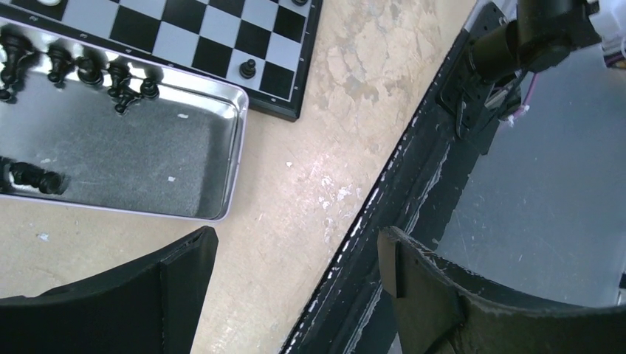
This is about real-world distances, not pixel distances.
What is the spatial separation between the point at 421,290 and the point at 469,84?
0.41m

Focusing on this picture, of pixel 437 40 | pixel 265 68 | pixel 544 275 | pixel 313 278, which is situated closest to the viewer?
pixel 265 68

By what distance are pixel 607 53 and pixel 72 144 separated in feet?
2.75

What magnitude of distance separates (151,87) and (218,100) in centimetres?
5.7

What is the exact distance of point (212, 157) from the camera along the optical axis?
0.973ft

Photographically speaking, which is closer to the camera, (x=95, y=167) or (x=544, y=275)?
(x=95, y=167)

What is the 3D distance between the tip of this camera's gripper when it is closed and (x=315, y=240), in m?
0.19

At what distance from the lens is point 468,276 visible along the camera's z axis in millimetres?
91

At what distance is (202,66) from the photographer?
0.29 m

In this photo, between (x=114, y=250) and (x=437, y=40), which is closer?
(x=114, y=250)

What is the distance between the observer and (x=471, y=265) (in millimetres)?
414

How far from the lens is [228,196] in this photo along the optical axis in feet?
0.90

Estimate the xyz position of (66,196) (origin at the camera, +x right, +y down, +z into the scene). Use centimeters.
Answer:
(-19.9, 1.3, 24.8)

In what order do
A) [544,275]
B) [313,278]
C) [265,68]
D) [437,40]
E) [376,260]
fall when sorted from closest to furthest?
[265,68]
[313,278]
[376,260]
[437,40]
[544,275]

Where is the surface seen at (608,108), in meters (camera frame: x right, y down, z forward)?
(0.541, -0.133, 0.584)

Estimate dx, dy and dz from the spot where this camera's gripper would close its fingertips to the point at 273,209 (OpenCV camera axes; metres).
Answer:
(-0.037, 0.004, 0.172)

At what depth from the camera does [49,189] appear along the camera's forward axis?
0.778 ft

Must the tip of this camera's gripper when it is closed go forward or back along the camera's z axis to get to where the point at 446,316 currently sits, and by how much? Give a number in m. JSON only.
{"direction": "back", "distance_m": 0.069}

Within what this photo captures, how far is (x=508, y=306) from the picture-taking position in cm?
6.5

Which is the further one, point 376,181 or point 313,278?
point 376,181

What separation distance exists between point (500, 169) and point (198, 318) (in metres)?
0.46

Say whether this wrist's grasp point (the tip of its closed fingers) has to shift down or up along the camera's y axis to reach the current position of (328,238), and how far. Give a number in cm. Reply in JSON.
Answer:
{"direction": "down", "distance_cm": 3.8}

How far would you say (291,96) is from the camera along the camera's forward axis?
1.047 feet

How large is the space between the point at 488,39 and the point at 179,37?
14.67 inches

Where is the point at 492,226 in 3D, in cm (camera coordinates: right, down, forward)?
(24.2, 6.4, 43.5)

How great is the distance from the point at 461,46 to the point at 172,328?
0.49m

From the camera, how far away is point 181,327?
107 millimetres
